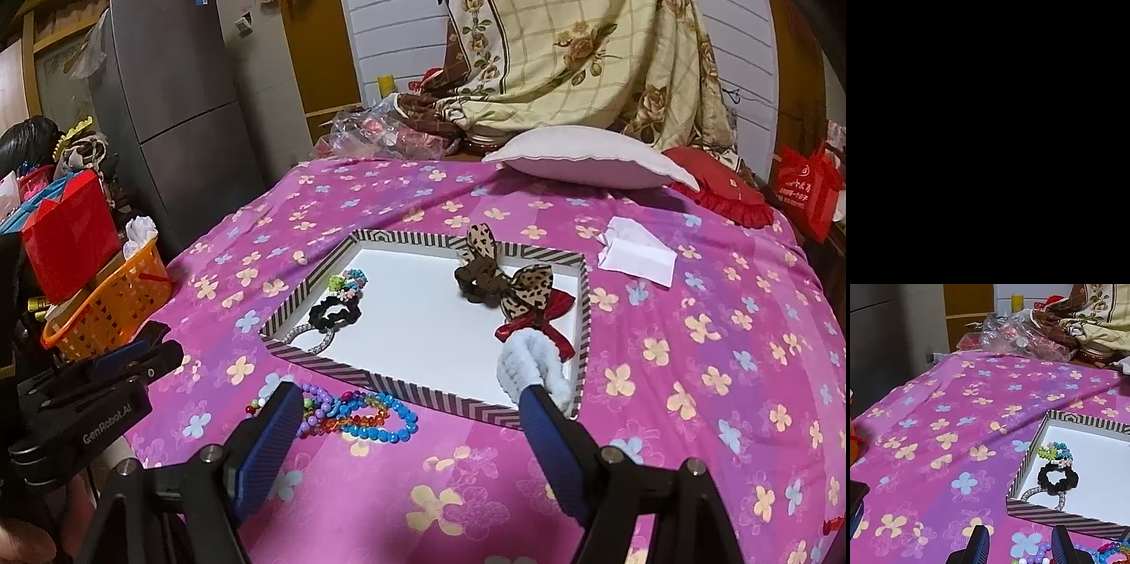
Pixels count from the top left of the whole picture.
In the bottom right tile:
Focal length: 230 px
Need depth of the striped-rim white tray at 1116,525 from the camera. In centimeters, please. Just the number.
21.2
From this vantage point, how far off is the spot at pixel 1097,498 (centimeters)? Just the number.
28.9
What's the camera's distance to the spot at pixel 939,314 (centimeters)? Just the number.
144.8
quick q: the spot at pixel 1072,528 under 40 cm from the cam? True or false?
true
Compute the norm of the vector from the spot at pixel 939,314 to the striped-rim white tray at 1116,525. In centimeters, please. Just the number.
158.7
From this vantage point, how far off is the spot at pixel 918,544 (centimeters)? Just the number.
25.9
